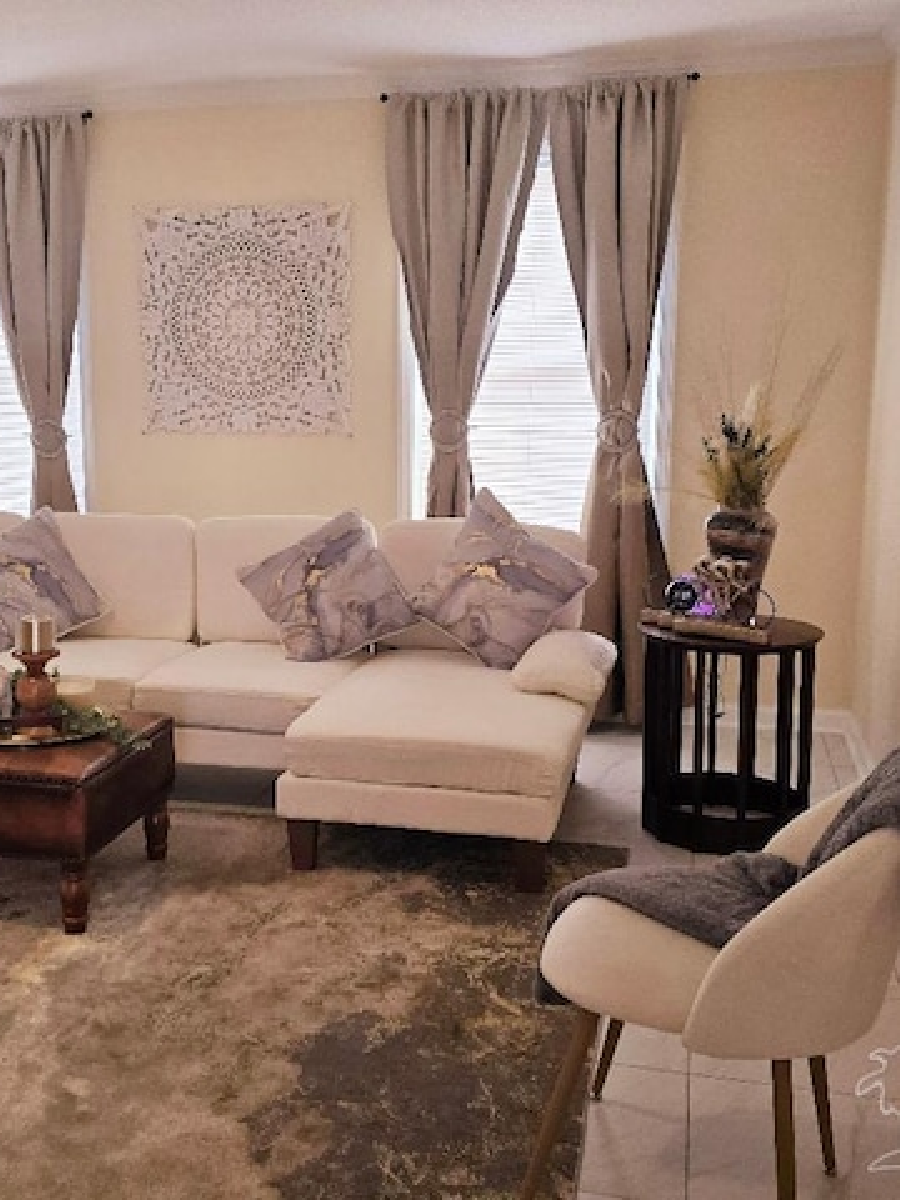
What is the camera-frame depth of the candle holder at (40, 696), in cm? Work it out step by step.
Edges: (35, 652), (38, 734)
Actual size across the view ≈ 21.4 cm
Size in pixels = √((38 - 35)² + (734 - 652)²) = 82 px
Focal length ≈ 1480 px
Depth = focal length · actual size / size in pixels = 1480 · 21.4 / 82 = 386.2 cm
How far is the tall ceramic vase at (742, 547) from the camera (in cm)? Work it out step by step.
Edges: (746, 510), (737, 622)
Actual size across the view ≈ 31.9 cm
Size in pixels = √((746 - 737)² + (622 - 510)²) = 112 px
Depth = focal length · actual size / size in pixels = 1480 · 31.9 / 112 = 421.5 cm
